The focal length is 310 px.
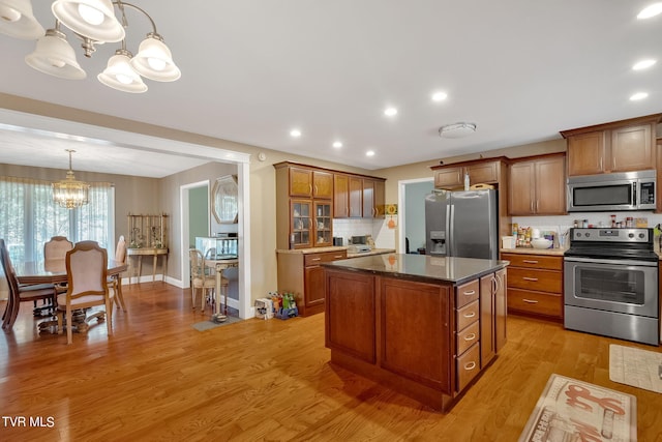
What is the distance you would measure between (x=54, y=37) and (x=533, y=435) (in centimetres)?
331

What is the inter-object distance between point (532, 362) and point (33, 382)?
4329 millimetres

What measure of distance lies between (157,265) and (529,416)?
7.32 meters

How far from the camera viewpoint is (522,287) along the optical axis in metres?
3.98

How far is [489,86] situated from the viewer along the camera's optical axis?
8.42 ft

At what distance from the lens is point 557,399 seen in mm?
2221

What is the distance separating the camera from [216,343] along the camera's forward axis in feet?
11.1

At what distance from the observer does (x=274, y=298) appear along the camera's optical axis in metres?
4.35

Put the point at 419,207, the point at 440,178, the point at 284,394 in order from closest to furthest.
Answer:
the point at 284,394 → the point at 440,178 → the point at 419,207

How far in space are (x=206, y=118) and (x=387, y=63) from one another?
2051 mm

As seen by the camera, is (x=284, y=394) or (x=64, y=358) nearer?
(x=284, y=394)

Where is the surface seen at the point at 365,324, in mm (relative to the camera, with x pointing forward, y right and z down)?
(2555, 290, 865)

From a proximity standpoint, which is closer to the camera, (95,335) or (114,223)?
(95,335)

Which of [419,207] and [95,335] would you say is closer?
[95,335]

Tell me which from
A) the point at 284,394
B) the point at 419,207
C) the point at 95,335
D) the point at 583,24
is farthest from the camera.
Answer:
the point at 419,207

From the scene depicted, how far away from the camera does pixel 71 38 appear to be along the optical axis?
1.93m

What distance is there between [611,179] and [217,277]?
5053 mm

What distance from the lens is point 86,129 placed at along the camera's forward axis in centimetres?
302

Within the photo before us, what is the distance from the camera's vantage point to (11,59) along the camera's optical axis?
2092 mm

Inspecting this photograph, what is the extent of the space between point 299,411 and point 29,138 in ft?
15.6

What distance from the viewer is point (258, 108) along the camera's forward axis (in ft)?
9.82

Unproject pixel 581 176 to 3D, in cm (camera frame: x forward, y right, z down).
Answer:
(372, 305, -54)

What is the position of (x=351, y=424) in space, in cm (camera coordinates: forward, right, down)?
(198, 13, 132)
